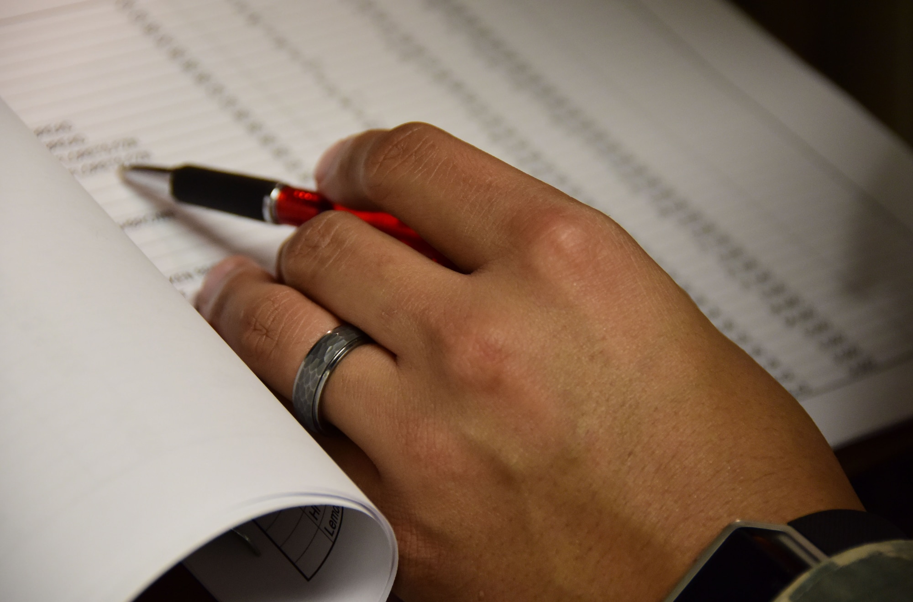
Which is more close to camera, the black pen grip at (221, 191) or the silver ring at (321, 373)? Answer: the silver ring
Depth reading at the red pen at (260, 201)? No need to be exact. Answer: roughly 21 centimetres
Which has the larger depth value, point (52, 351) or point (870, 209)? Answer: point (870, 209)
